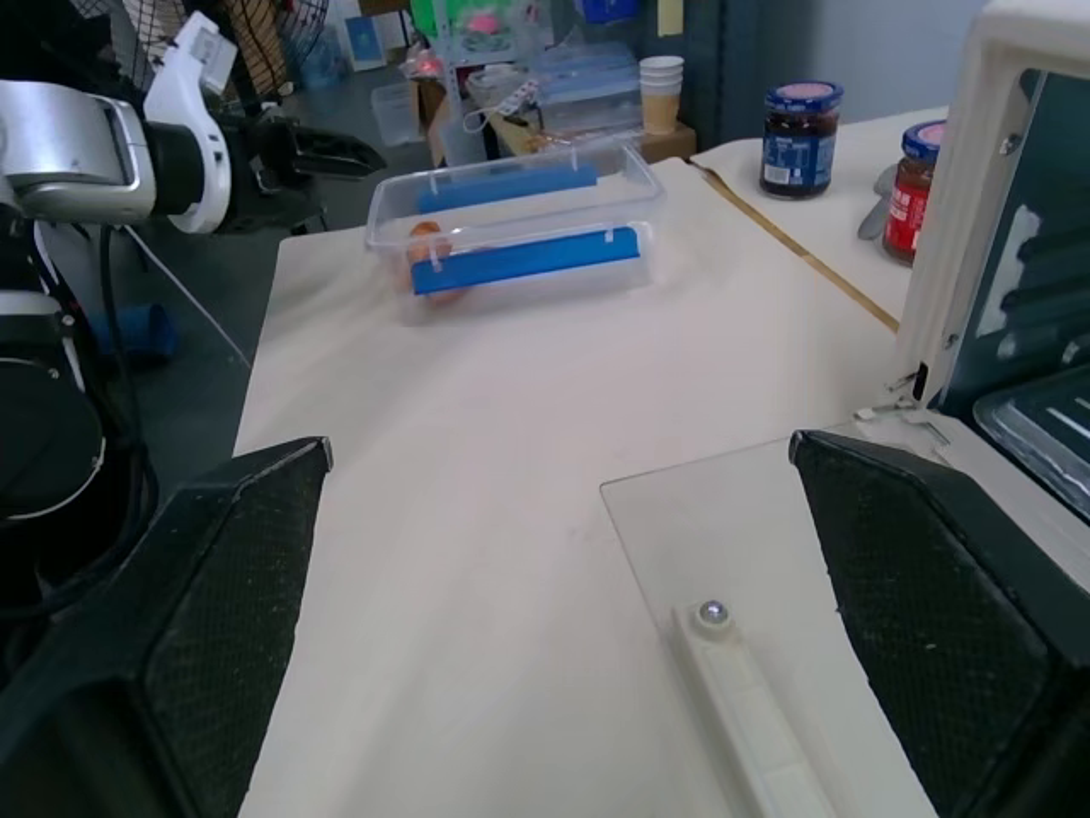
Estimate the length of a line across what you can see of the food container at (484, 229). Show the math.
True size ~ 18.5 cm
Edges: (369, 249), (660, 201)
Size in pixels = sqrt((660 - 369)**2 + (249 - 201)**2) = 295 px
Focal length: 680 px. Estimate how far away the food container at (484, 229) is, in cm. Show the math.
Depth = focal length * true size / size in pixels = 680 * 18.5 / 295 = 42.6 cm
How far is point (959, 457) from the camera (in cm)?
26.5
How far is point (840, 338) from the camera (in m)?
0.399
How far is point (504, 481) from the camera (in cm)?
34.2
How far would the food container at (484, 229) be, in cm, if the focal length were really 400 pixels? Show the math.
Depth = focal length * true size / size in pixels = 400 * 18.5 / 295 = 25.1 cm
